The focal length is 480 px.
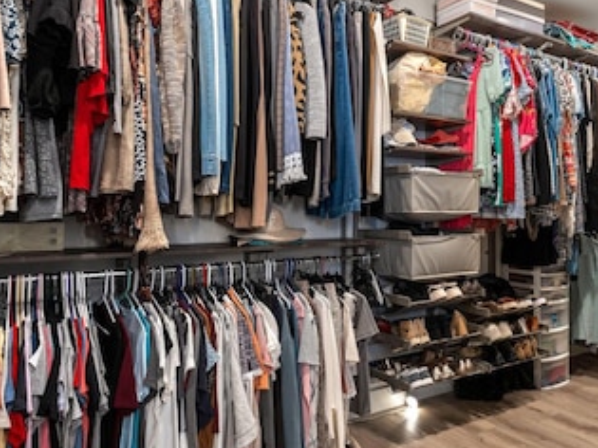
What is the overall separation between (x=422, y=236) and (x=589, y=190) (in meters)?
1.50

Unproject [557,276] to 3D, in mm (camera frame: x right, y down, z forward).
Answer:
(1757, 349, 3102)

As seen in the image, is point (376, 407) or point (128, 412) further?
point (376, 407)

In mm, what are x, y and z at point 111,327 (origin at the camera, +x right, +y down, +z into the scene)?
(-654, 364, 1801)

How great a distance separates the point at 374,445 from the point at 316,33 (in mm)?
2013

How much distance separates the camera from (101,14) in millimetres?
1681

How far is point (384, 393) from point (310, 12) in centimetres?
211

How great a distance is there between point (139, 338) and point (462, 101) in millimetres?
1984

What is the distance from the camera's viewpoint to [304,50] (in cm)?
207

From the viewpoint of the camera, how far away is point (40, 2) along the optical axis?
5.21 feet

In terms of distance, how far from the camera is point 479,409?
9.26ft

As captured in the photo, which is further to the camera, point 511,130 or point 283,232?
point 511,130

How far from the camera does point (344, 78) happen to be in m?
2.11

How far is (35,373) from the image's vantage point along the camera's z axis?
1628 millimetres

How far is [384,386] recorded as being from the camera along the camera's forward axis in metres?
2.83

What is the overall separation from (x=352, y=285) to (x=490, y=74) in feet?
4.74

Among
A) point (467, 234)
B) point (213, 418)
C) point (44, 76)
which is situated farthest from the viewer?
point (467, 234)

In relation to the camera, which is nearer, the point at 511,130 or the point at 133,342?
the point at 133,342

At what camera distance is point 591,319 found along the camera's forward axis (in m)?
3.32

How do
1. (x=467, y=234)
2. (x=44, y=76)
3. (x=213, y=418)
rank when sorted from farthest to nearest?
1. (x=467, y=234)
2. (x=213, y=418)
3. (x=44, y=76)

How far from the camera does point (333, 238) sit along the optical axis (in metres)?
2.64

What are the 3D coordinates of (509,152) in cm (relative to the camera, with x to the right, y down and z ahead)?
(123, -41, 265)

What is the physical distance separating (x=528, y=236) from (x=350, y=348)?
163 centimetres
